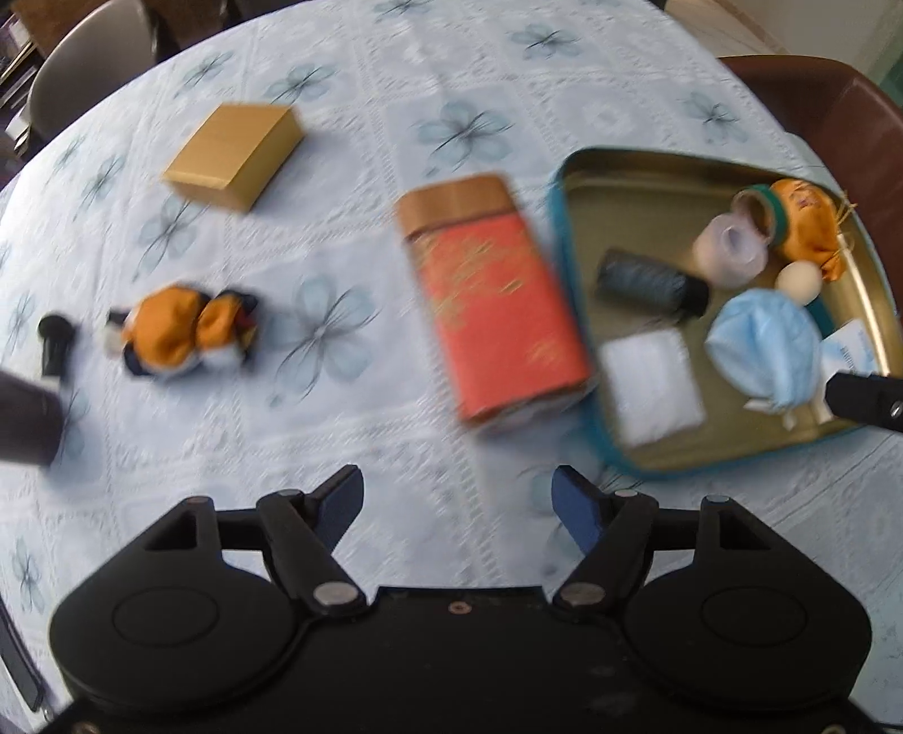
To push the gold box seen at x=237, y=153 off the farther of the photo's left and right edges, which side of it do I poke, left or right? left
Where should a highlight box go to cover the crumpled blue cloth seen at x=765, y=348, right or left? right
